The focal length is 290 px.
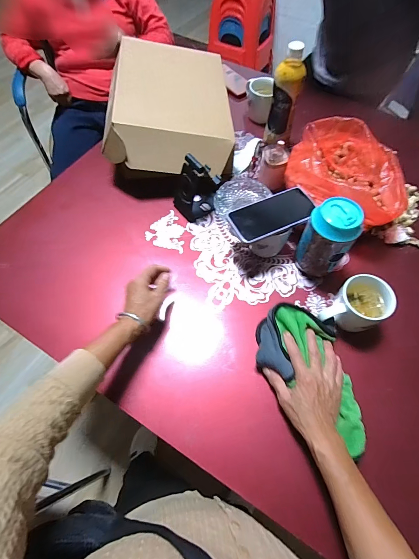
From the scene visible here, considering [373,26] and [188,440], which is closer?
[188,440]

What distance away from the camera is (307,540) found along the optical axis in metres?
0.38

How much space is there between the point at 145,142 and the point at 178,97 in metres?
0.15

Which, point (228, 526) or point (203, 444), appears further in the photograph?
point (203, 444)

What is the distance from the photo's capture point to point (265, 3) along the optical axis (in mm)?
1791

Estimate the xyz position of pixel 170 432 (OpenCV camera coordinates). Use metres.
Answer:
(-0.059, 0.233, 0.450)

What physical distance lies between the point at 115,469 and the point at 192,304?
3.004 feet

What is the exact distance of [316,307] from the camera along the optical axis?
54.5 cm

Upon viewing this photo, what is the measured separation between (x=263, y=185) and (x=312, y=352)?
1.249 ft

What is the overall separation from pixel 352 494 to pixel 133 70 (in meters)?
0.89

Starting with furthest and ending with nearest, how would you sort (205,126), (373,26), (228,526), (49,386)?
(373,26), (205,126), (49,386), (228,526)

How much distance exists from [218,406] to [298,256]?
1.017ft

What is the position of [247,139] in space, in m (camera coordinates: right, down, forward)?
(0.098, -0.362, 0.762)

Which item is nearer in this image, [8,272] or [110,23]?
[8,272]

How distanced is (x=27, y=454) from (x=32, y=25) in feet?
4.62

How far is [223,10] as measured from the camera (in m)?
1.81

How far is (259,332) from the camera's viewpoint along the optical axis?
1.689ft

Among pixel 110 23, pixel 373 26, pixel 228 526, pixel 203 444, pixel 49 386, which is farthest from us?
pixel 110 23

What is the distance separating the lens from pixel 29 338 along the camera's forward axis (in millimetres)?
529

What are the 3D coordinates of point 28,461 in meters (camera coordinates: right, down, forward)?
(-0.174, 0.176, 0.284)

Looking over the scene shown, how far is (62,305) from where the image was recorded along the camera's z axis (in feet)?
1.95

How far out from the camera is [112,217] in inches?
26.82

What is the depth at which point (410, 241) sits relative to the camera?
60.7 centimetres
